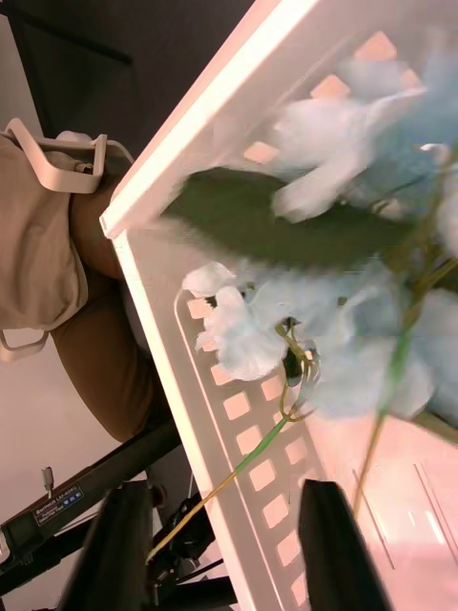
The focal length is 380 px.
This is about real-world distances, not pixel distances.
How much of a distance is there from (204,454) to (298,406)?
9.3 cm

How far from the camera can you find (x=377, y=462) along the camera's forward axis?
270 millimetres

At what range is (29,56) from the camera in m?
2.06

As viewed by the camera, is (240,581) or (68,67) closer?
(240,581)

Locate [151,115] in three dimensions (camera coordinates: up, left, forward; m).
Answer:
(0.757, 0.302, 1.483)

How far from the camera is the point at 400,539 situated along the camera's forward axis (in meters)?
0.27

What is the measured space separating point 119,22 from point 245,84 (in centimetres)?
179.5

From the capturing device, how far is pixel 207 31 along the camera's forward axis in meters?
1.24

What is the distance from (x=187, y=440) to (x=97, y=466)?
0.34 meters

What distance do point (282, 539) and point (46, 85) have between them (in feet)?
7.95

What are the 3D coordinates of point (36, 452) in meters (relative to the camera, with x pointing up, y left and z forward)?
(-0.569, 0.733, 1.431)

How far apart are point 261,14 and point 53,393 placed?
156.2 centimetres

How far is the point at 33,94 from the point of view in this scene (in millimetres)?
2088

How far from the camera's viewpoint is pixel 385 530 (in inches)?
10.70

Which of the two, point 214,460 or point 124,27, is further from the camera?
point 124,27

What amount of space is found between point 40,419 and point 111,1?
1.75 metres

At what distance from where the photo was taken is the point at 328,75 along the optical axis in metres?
0.18

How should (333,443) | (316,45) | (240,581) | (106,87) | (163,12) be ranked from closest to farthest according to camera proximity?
1. (316,45)
2. (240,581)
3. (333,443)
4. (163,12)
5. (106,87)

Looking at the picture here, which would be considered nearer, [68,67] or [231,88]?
[231,88]

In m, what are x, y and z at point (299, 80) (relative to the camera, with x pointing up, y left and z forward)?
(0.107, -0.034, 0.176)

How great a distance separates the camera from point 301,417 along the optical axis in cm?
29.8

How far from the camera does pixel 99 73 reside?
1.67 m

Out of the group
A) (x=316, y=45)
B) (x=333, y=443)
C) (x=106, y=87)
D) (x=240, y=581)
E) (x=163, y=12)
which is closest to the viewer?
(x=316, y=45)
